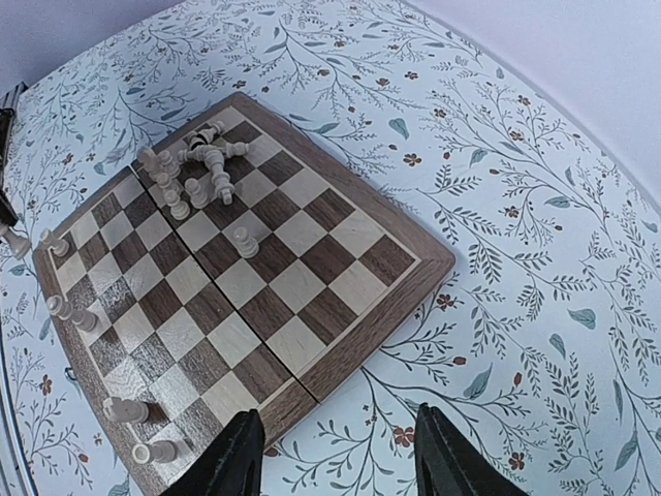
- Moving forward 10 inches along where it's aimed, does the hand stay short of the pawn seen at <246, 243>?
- no
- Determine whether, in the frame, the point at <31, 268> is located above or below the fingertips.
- The point at <31, 268> appears above the fingertips in the frame.
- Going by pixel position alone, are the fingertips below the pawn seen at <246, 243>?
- Yes.
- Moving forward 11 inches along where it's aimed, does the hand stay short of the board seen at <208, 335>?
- no
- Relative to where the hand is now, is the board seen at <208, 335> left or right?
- Left, that's it.
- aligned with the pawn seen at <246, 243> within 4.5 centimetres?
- no
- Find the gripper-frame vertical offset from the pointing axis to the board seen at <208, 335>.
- Move 2.7 inches down.
